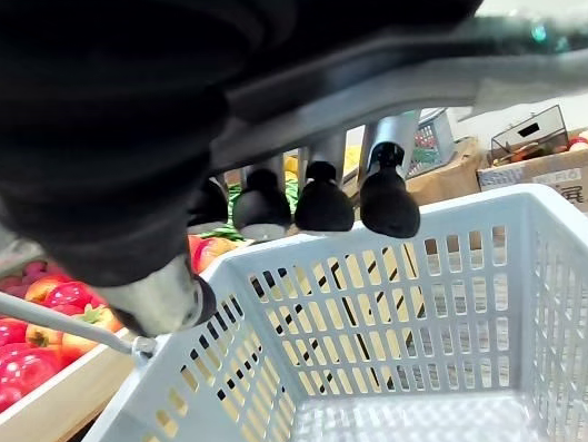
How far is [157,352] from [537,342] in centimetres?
28.3

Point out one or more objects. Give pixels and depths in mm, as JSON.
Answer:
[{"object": "handle", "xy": [560, 30], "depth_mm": 64}]

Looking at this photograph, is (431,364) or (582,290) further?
(431,364)

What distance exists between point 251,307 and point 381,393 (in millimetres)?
158

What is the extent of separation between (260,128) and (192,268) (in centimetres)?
3.8

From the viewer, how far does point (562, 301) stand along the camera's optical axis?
22.1 centimetres

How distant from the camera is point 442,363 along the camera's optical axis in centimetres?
32.5

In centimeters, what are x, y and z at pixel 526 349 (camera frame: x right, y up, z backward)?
(19.0, -10.5, -29.3)

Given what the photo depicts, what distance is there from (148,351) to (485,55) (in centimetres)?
23.8

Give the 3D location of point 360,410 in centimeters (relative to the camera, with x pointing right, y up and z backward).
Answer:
(6.7, -19.2, -34.6)

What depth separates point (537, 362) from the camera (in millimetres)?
280

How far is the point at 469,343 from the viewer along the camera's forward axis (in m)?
0.31

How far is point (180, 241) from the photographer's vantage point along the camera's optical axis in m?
0.07

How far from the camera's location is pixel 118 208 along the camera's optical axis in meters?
0.05

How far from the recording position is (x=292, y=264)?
313 millimetres

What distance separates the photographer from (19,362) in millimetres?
368

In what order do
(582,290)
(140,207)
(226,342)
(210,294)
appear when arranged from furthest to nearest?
(226,342) → (582,290) → (210,294) → (140,207)

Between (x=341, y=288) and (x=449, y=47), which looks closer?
(x=449, y=47)
